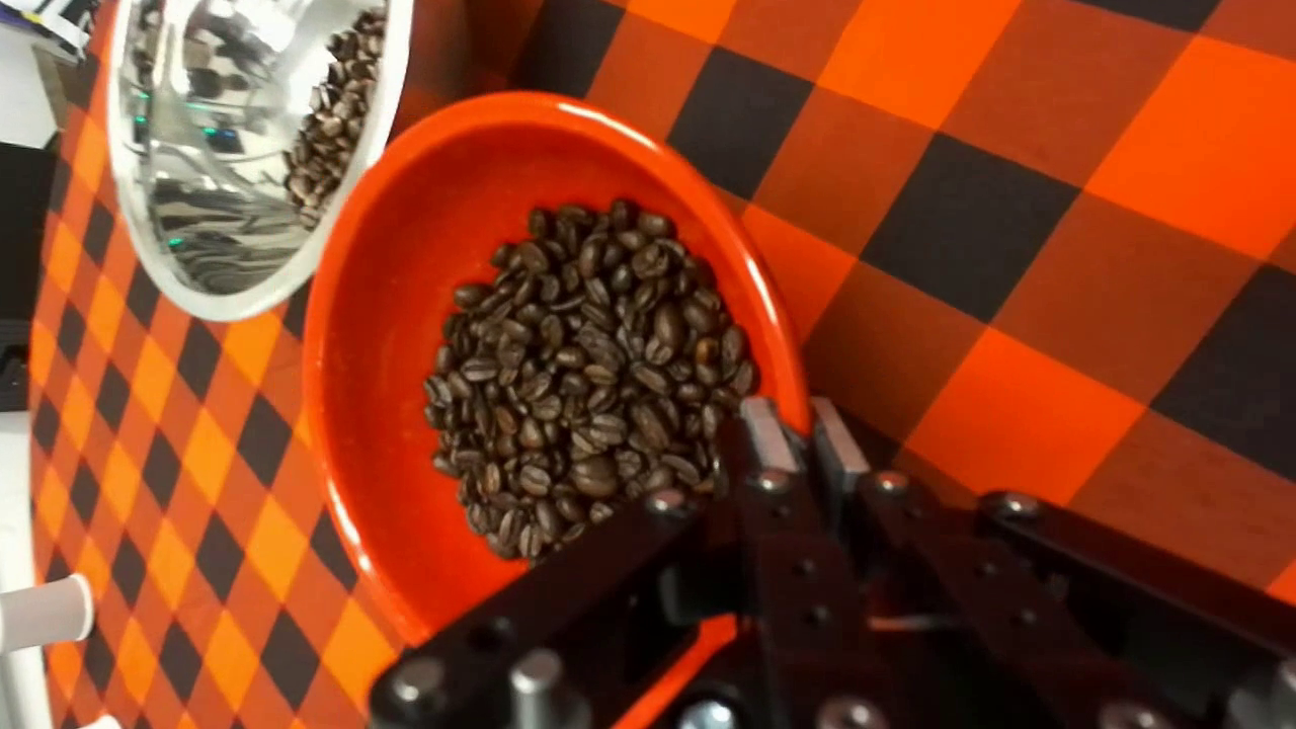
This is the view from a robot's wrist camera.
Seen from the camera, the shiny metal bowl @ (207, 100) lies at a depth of 34.6 centimeters.
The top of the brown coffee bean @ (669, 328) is 5.1 centimeters above the table.
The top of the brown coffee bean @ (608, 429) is 5.1 centimeters above the table.
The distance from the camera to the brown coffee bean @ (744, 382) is 19.9 centimeters.
